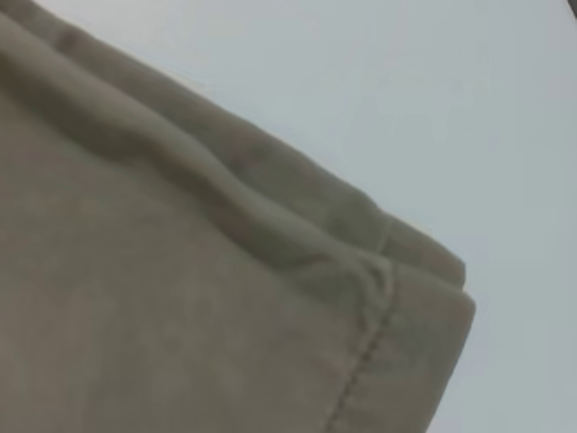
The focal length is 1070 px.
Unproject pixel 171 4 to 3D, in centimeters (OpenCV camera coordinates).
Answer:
(-2.4, -4.4, 22.6)

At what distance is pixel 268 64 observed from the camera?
0.235 meters

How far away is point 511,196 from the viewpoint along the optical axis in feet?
0.856

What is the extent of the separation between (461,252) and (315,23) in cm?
6.4

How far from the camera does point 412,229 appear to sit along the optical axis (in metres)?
0.241

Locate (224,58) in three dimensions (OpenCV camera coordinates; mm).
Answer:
(-14, -34, 230)

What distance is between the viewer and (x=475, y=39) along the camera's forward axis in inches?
10.24

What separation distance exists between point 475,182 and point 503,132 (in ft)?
0.050

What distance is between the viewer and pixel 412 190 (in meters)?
0.249

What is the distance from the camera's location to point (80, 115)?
0.202m

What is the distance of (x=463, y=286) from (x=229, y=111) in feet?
0.233

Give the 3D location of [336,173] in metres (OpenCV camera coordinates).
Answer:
(0.011, -0.010, 0.240)

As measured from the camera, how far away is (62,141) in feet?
0.667

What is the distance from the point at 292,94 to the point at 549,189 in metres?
0.073

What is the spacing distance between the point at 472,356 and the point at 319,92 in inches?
2.84

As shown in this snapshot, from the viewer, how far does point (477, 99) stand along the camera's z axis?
0.259 meters

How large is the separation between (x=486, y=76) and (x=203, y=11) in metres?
0.074

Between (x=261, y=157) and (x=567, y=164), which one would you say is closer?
(x=261, y=157)

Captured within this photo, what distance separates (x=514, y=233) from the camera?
0.855 ft
